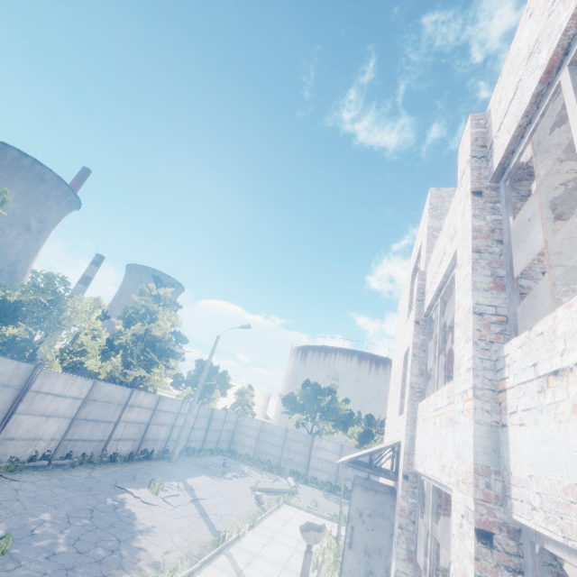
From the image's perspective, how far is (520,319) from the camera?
2.74 m

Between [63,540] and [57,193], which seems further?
[57,193]

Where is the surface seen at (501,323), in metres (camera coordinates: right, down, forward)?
(2.11, 0.34, 2.86)

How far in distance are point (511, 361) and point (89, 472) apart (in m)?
17.3

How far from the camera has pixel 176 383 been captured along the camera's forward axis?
3114 centimetres

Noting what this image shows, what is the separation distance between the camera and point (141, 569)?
7.50 m

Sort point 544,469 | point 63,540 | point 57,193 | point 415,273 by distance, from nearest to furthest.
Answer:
point 544,469
point 63,540
point 415,273
point 57,193

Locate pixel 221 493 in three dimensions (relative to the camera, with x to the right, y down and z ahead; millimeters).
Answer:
(-3652, 11153, 15688)

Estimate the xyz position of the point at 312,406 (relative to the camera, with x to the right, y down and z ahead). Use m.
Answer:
(2.67, 13.13, 32.19)

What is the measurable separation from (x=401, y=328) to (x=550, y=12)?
12.0 meters

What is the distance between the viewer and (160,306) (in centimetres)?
2261

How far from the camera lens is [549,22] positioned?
257cm

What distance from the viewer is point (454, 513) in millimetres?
2678

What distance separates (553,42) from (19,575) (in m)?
12.0

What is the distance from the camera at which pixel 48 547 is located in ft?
24.0

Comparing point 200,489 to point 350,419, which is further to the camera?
point 350,419

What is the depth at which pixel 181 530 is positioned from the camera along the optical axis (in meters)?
10.2

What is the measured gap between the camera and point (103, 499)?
35.9 ft

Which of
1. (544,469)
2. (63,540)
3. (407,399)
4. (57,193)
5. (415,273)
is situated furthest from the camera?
(57,193)

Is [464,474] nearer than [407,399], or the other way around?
[464,474]

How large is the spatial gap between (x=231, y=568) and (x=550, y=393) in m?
10.9

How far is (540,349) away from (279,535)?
1453 centimetres

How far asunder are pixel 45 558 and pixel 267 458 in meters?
25.8
